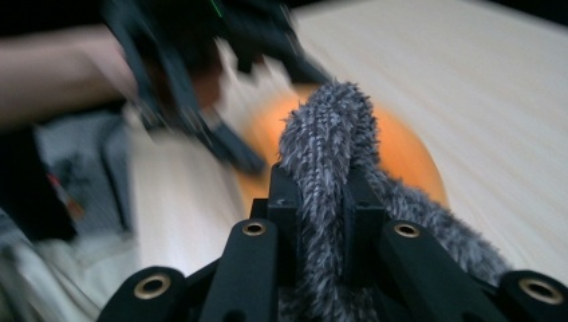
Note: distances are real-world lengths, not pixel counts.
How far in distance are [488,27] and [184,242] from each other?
0.52 meters

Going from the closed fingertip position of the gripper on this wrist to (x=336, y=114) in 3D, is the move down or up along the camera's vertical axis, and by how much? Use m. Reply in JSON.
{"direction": "up", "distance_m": 0.022}

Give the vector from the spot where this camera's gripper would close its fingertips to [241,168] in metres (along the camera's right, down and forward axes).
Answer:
(-0.029, -0.003, 0.029)

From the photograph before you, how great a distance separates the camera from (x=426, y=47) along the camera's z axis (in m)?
0.41

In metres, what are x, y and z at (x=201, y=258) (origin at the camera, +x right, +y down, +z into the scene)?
(-0.063, 0.074, 0.222)

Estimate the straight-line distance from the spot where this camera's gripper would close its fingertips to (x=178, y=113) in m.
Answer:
0.08

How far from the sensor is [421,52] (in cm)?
40.6

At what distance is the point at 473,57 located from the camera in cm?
38.7

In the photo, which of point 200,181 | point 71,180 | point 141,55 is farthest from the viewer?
point 71,180

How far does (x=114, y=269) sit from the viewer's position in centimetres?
32.3

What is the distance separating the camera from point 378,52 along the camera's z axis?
1.368 feet

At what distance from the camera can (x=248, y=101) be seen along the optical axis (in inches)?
14.20

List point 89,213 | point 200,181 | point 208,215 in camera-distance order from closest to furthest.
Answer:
point 208,215 → point 200,181 → point 89,213

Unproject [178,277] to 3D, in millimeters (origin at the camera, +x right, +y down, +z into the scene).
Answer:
(-21, 24, 59)

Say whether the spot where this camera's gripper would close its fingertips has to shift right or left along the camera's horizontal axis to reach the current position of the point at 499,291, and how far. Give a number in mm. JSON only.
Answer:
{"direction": "right", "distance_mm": 32}

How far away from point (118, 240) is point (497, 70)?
1.693ft

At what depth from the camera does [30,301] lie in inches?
11.23

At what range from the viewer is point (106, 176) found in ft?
4.10

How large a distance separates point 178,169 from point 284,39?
0.572 ft

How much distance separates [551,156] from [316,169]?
29.0cm

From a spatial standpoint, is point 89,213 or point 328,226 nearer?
point 328,226

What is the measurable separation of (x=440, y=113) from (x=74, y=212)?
1.28 m

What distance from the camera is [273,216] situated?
0.07 m

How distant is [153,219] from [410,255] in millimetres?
238

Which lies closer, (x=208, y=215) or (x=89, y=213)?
(x=208, y=215)

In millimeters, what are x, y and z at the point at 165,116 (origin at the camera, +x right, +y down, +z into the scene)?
(-60, -23, 149)

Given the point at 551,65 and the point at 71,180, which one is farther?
the point at 71,180
